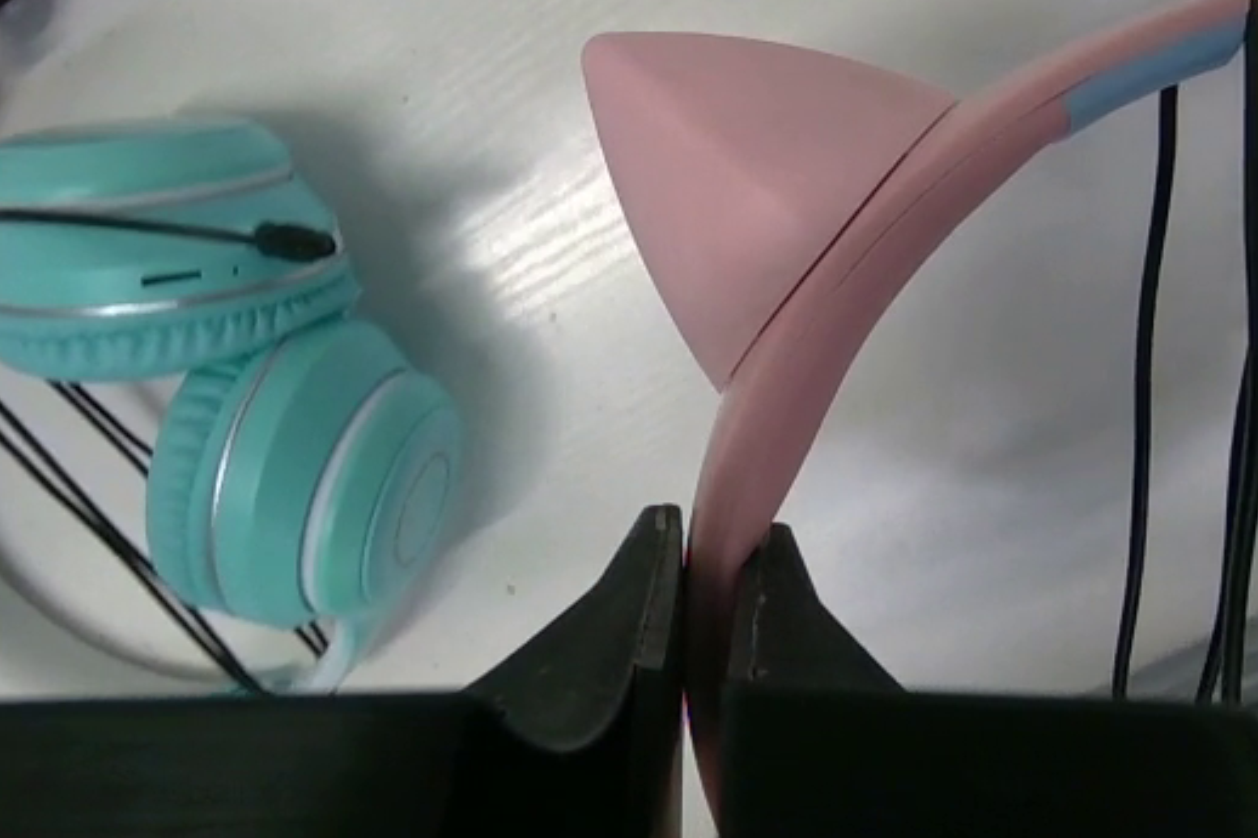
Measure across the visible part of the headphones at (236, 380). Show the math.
Real span ~ 13.4 cm
Edge pixels: (49, 131), (399, 597)
Span in pixels = sqrt((399 - 49)**2 + (597 - 131)**2) = 583 px
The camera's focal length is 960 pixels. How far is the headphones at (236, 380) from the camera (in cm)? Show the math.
Distance = focal length * real span / span in pixels = 960 * 13.4 / 583 = 22.1 cm
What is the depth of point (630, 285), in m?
0.272
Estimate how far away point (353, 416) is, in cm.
22.8
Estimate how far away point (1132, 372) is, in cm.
27.0
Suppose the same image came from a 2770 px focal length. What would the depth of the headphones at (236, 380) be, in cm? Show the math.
Distance = focal length * real span / span in pixels = 2770 * 13.4 / 583 = 63.7 cm
